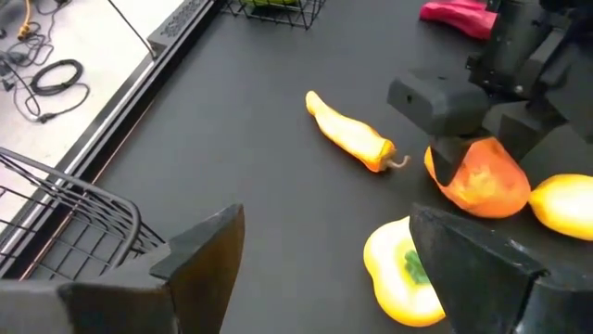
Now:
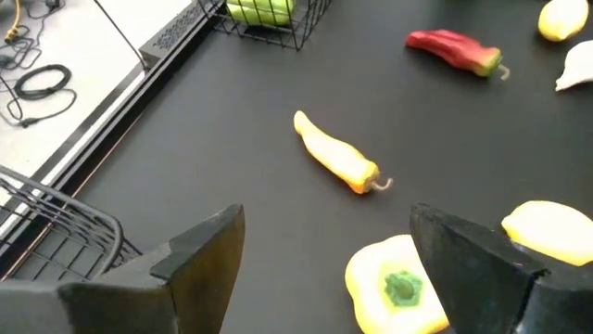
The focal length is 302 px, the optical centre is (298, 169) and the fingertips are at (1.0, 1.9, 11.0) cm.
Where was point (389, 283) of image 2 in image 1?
[409, 260]
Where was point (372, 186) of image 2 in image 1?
[388, 165]
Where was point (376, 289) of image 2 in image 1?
[396, 266]
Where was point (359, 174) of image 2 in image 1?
[374, 153]
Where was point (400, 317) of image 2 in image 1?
[421, 294]
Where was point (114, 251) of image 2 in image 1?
[132, 237]
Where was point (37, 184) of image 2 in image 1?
[58, 172]
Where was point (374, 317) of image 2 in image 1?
[395, 295]
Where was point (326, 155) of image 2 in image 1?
[340, 134]
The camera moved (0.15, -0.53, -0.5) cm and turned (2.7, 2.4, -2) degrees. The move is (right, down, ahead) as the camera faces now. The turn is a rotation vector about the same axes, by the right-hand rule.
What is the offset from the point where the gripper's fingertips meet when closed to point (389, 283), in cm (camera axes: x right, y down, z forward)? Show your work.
Match in image 1: (409, 260)
Lens distortion: small
With the camera's turn undone = (409, 260) rotated by (-2.7, -2.4, 2) degrees = (393, 278)
Parallax in y = 278 - 283 = -5 px, too small to triangulate
Depth by eye ≈ 21.1 cm
Right of the camera = (x - centre x) * depth / focal length = (389 - 298) * 21.1 / 302 = 6.4 cm
Down from the camera = (y - centre y) * depth / focal length = (283 - 169) * 21.1 / 302 = 8.0 cm
From the fingertips = (right, down, depth) - fingertips = (6.4, 8.0, 21.1) - (1.0, 1.9, 11.0) = (5.4, 6.1, 10.1) cm
Between the fingers? no
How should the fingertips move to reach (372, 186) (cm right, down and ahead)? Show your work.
Match in image 1: (388, 165)
Lens distortion: small
With the camera's turn undone = (388, 165) rotated by (-2.7, -2.4, 2) degrees = (374, 182)
Parallax in y = 182 - 186 = -4 px, too small to triangulate
Depth by eye ≈ 31.1 cm
Right of the camera = (x - centre x) * depth / focal length = (372 - 298) * 31.1 / 302 = 7.6 cm
Down from the camera = (y - centre y) * depth / focal length = (186 - 169) * 31.1 / 302 = 1.8 cm
From the fingertips = (right, down, depth) - fingertips = (7.6, 1.8, 31.1) - (1.0, 1.9, 11.0) = (6.6, -0.1, 20.1) cm
Between the fingers? no
